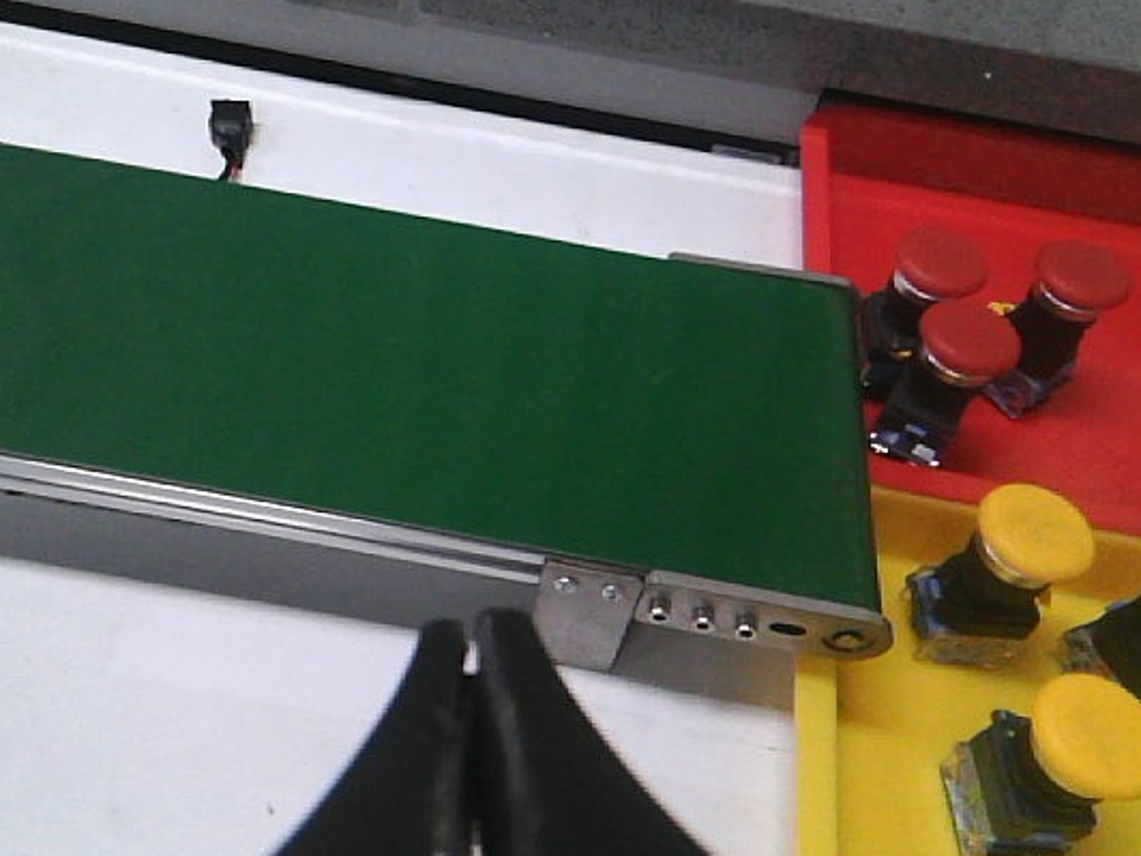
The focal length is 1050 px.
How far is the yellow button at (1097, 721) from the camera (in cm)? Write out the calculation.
Actual size ≈ 3.6 cm
Edges: (1097, 676), (1097, 799)
Size in the image = 799 − 676 = 123 px
Depth = focal length × actual size / size in the image = 1050 × 3.6 / 123 = 30.7 cm
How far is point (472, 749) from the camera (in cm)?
8.8
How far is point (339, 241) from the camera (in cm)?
42.5
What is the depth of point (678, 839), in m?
0.072
